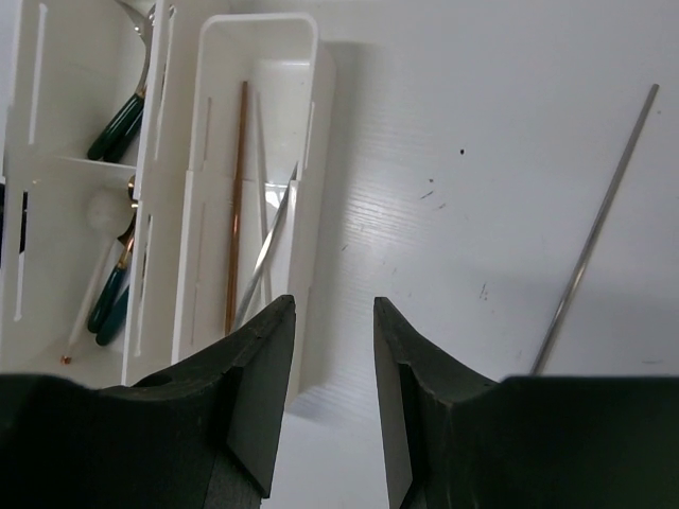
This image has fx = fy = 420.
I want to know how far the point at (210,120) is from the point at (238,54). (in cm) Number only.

6.2

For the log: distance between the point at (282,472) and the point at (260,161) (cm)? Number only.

28.4

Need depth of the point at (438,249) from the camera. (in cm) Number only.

32.9

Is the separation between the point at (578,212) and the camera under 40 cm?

Yep.

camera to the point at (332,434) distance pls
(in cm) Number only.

36.5

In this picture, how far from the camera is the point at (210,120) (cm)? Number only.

33.4

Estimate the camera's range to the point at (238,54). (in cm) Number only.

34.4

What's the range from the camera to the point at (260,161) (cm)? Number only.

36.4

